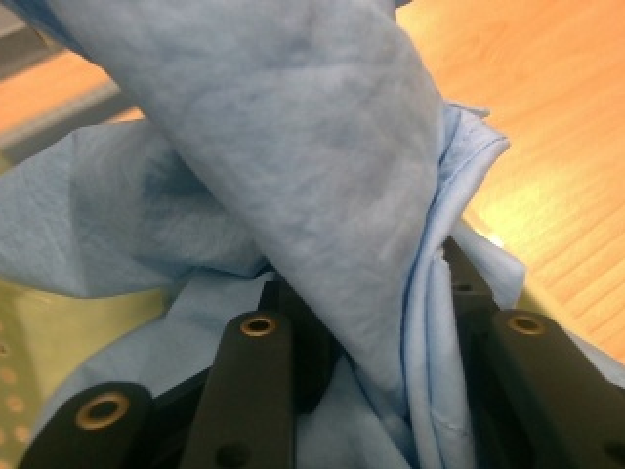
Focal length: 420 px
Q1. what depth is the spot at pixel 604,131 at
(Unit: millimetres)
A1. About 259 millimetres from the camera.

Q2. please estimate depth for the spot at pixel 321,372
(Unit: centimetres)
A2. About 7.6 centimetres from the camera.

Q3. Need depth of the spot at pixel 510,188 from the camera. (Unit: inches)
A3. Roughly 9.8 inches.

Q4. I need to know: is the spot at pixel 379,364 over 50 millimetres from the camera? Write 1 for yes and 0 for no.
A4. 1

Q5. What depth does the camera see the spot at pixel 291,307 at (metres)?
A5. About 0.082 metres from the camera.

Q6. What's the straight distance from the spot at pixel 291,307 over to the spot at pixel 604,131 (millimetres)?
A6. I get 270 millimetres.

